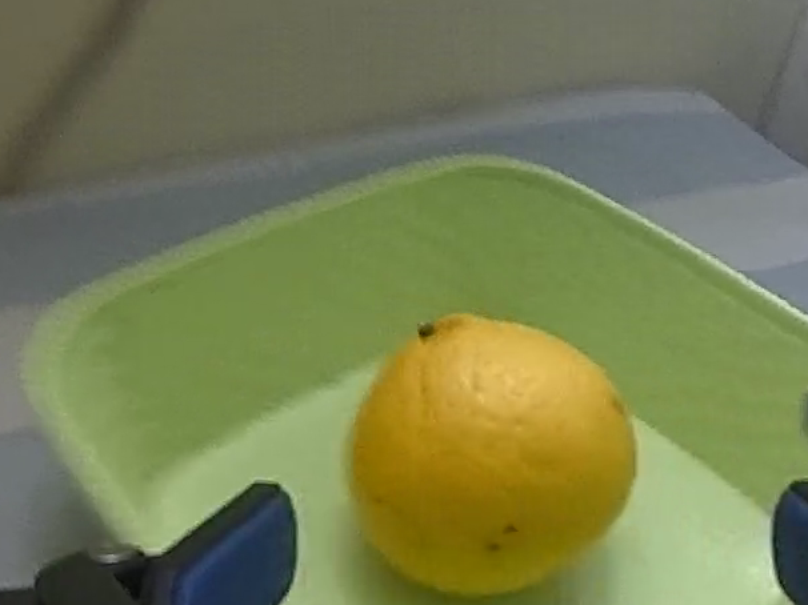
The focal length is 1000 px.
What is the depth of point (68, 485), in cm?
23.8
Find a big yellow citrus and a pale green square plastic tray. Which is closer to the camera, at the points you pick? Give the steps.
Big yellow citrus: pixel (491, 457), depth ≈ 20.0 cm
Pale green square plastic tray: pixel (216, 367), depth ≈ 25.0 cm
Depths: 20.0 < 25.0
Closer: big yellow citrus
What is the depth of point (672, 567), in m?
0.252
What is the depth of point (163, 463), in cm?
24.1
